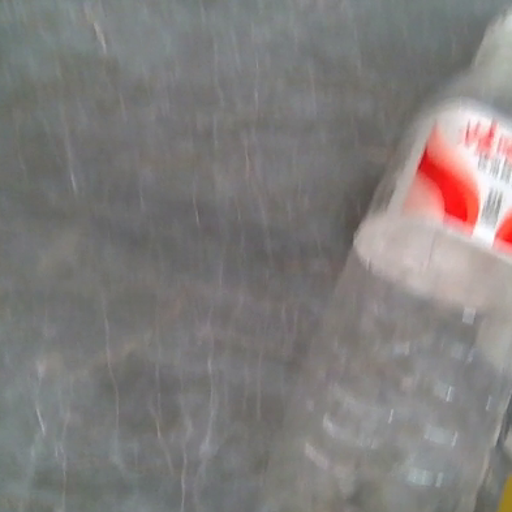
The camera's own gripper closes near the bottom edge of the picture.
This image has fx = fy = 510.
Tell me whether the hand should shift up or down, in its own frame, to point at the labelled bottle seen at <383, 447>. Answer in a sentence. Move down.
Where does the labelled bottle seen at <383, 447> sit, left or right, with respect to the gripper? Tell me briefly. Easy: right.
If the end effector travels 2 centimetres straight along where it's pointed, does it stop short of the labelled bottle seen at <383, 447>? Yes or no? Yes
